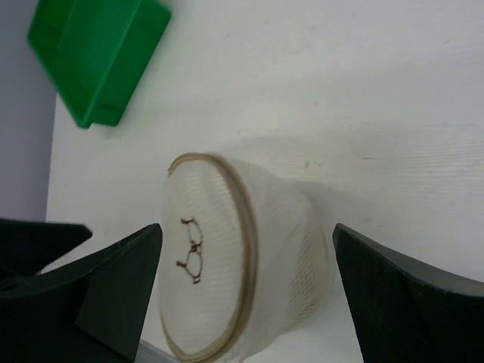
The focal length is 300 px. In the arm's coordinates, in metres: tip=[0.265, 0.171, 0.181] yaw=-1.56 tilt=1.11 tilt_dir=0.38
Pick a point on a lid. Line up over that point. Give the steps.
Lid: at (219, 260)
Spot straight below the gripper: (351, 220)
Offset right in the picture ≈ -0.046 m
Offset up in the picture ≈ -0.027 m
Picture right, in the arm's axes = (cos(yaw), sin(yaw)) = (cos(-1.56), sin(-1.56)) = (0.011, -1.000)
Picture up, in the arm's axes = (-sin(yaw), cos(yaw)) = (1.000, 0.011)
Move = offset right × picture right + offset up × picture up = -0.046 × (0.011, -1.000) + (-0.027) × (1.000, 0.011) = (-0.028, 0.046) m
New position = tip + move = (0.265, 0.171) + (-0.028, 0.046) = (0.237, 0.217) m
Distance to move = √((-0.028)² + 0.046²) = 0.054 m
Lined up already (within 0.02 m)? 0.054 ≥ 0.02, so no
